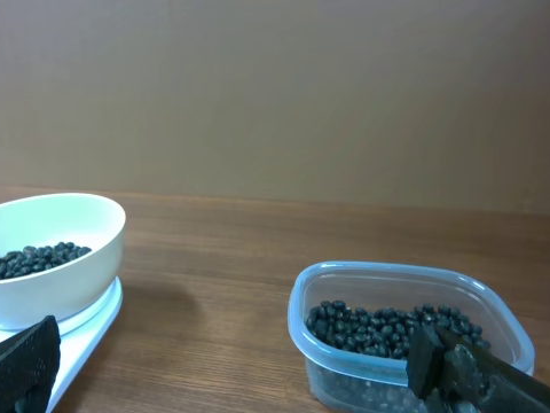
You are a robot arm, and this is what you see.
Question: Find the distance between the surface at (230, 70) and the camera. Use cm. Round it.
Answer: 56 cm

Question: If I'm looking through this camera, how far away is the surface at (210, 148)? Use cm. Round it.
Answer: 61 cm

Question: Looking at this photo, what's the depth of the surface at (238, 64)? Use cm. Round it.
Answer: 55 cm

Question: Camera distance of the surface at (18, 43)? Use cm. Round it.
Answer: 56 cm

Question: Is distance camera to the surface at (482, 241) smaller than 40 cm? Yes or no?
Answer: no

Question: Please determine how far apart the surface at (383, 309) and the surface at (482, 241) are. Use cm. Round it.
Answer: 27 cm

